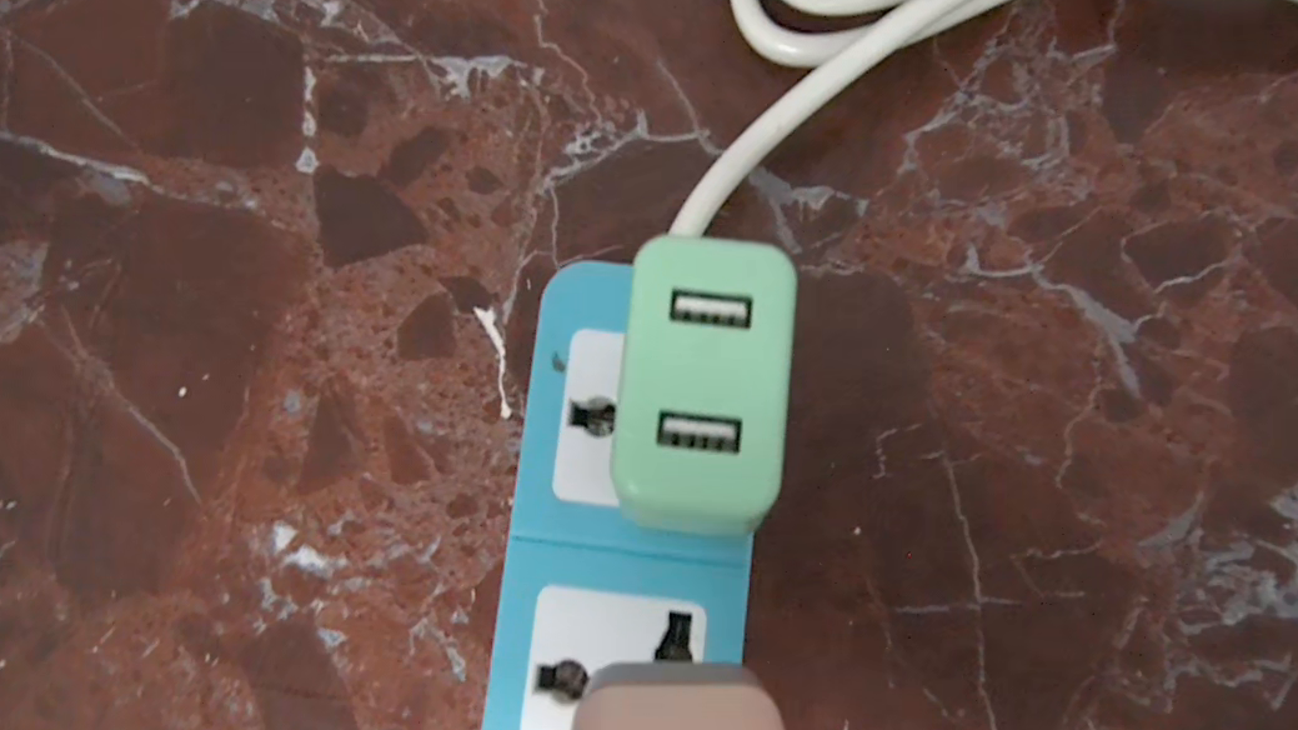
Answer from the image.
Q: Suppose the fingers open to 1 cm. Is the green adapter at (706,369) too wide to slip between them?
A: yes
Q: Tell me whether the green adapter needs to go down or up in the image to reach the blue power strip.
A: down
